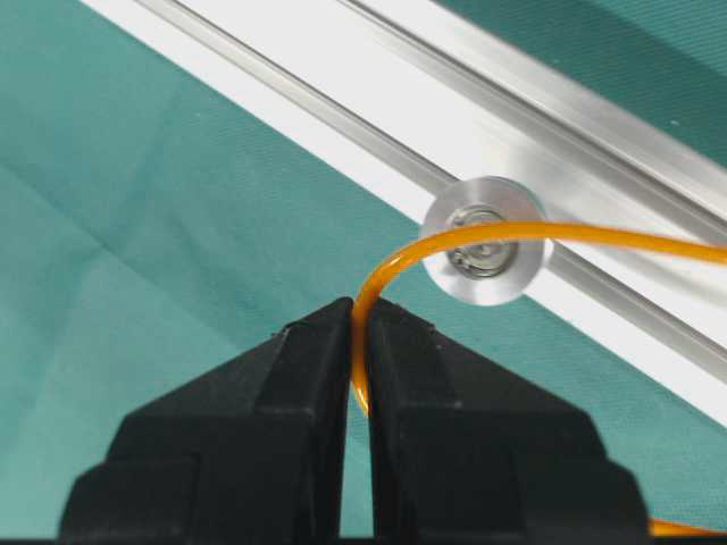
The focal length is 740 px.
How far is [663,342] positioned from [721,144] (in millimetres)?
63

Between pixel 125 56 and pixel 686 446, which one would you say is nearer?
pixel 686 446

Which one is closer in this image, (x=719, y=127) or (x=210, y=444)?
(x=210, y=444)

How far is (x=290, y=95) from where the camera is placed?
251 mm

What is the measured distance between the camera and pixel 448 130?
231 mm

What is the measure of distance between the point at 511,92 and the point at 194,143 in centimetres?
13.4

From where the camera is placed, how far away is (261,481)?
0.070 m

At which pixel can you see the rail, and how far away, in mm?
(613, 136), 216 mm

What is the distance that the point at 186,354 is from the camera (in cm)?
32.0

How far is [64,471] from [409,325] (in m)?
0.296

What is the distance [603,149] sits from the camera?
219 mm

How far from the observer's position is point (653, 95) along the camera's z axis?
0.746 ft

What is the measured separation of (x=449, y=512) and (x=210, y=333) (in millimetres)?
255

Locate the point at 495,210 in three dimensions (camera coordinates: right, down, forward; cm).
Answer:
(3.4, -1.8, 18.4)

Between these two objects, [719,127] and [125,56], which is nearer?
[719,127]

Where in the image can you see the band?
(454, 237)

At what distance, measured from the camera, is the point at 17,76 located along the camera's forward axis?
1.073ft

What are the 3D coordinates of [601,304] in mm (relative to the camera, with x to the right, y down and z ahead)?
(73, 6, 223)

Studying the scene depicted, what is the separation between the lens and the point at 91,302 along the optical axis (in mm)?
335
